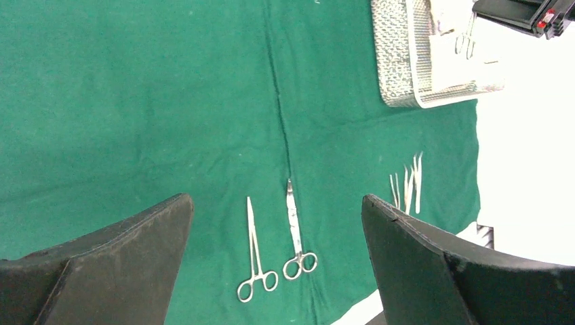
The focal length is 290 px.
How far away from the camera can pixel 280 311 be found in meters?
0.385

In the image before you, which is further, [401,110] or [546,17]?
[401,110]

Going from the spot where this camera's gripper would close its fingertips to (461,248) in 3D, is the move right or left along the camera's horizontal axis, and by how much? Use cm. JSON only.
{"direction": "right", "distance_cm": 5.2}

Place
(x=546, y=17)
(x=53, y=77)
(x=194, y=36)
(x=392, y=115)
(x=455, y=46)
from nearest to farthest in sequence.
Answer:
1. (x=53, y=77)
2. (x=194, y=36)
3. (x=546, y=17)
4. (x=392, y=115)
5. (x=455, y=46)

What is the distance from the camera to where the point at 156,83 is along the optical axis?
0.284m

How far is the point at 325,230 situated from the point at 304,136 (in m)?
0.140

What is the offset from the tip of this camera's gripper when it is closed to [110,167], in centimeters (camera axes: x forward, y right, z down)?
(11.6, -15.5, -1.6)

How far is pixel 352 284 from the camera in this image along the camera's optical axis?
18.23 inches

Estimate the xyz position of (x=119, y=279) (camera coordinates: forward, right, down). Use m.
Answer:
(0.085, -0.049, 0.033)

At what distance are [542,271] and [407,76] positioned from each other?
42.8 cm

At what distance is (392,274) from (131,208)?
253 mm

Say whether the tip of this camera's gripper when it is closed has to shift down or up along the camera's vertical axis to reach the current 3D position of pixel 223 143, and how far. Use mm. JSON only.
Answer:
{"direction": "up", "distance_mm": 42}

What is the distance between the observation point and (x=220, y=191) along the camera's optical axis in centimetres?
32.8

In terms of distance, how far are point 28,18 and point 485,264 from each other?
0.325 metres

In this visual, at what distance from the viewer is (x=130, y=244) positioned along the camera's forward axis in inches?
3.57

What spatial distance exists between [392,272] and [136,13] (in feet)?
0.990

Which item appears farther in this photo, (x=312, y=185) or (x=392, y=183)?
(x=392, y=183)

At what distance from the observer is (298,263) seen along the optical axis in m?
0.396

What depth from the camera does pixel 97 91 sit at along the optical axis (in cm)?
25.6

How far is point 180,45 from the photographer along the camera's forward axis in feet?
0.964

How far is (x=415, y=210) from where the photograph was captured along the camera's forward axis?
0.551 meters

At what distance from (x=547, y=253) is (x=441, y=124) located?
42.2 centimetres

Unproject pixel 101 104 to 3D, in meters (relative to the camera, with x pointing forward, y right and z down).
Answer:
(0.259, -0.164, -0.055)

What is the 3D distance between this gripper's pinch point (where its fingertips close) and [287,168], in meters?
0.230

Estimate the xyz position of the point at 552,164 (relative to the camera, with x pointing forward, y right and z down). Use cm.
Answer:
(62.9, 58.0, -0.4)

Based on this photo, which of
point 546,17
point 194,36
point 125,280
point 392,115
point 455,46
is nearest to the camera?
point 125,280

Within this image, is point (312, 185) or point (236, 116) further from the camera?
point (312, 185)
